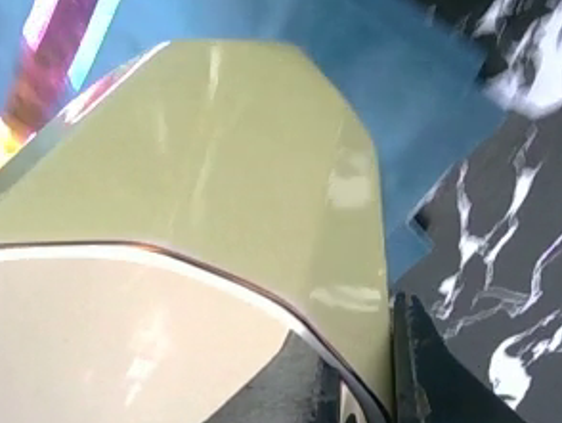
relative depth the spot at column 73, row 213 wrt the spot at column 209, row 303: -5 centimeters.
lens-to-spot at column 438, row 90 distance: 24 centimeters.
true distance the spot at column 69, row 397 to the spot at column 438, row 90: 15 centimeters.
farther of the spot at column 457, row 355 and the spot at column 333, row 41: The spot at column 457, row 355.
